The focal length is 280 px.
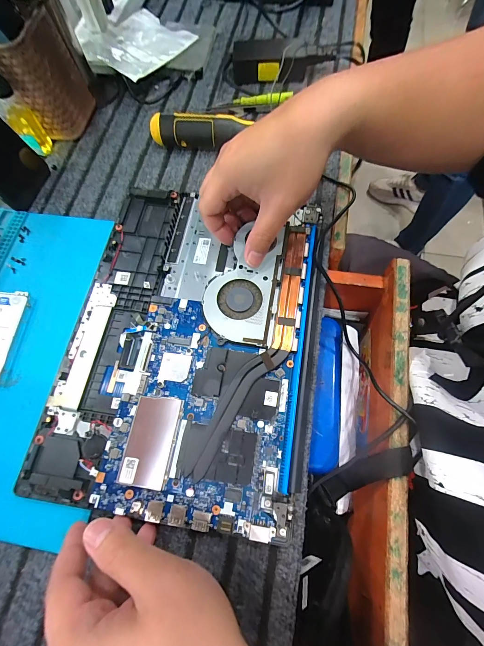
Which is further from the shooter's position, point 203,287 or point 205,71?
point 205,71

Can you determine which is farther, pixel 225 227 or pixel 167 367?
pixel 225 227

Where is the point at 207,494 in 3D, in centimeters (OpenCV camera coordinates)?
(-2.9, 14.9, 22.9)

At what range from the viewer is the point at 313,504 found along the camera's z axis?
0.31 meters

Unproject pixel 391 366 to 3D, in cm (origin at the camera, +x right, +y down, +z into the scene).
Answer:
(15.7, 4.8, 28.7)

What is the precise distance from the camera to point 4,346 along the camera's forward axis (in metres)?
0.31

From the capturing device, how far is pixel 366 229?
1.33 m

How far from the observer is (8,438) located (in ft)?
0.93

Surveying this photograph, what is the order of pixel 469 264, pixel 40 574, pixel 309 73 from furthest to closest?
pixel 309 73 > pixel 469 264 > pixel 40 574

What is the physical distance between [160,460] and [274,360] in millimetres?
136

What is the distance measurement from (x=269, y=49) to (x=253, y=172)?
1.133 ft

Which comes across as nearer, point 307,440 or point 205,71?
point 307,440

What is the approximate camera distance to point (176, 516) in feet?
0.73

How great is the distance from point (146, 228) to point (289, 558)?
0.37 m

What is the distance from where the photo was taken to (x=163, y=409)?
0.859ft

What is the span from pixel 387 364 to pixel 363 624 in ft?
0.79

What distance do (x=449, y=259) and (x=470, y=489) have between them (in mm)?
1329

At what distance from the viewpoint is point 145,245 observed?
1.144ft

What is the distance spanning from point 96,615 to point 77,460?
5.10 inches

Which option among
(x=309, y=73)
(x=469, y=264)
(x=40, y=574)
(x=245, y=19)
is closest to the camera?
(x=40, y=574)

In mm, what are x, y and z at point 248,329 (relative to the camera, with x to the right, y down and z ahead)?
(7, 9, 287)

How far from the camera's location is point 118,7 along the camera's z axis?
1.804 ft

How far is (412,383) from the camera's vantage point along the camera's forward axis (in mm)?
264
